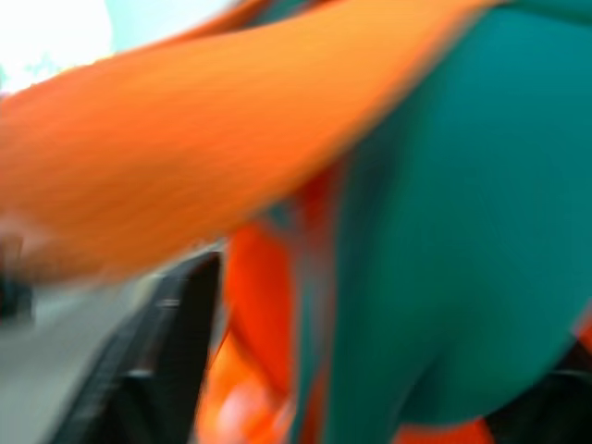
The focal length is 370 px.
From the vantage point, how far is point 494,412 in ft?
0.228

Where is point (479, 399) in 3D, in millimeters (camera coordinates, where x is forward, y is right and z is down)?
(68, 35, 33)

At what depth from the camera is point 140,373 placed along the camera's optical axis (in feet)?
0.200

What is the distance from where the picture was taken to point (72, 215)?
0.061 metres

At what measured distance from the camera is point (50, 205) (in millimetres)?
60

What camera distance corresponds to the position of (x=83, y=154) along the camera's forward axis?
62mm

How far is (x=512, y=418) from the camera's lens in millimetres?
68

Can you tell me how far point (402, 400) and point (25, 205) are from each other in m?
0.076

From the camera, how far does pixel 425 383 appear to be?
0.068 m

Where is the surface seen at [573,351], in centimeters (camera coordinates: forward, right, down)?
(6.5, 5.0, 2.3)

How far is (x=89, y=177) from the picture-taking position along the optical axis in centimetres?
6.2

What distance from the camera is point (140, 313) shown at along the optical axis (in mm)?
75

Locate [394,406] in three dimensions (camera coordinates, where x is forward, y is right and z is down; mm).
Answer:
(71, 20, 36)
